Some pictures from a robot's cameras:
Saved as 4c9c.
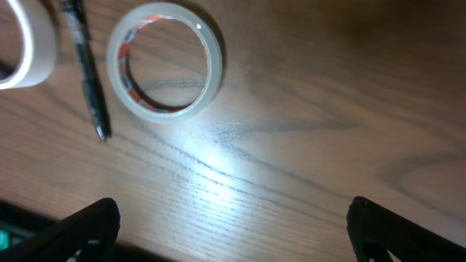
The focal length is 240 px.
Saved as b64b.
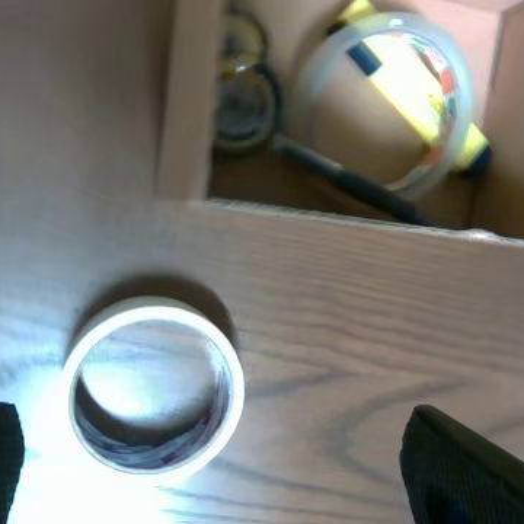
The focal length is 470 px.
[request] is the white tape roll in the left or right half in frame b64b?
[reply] Left.
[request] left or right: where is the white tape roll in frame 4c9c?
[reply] Left.
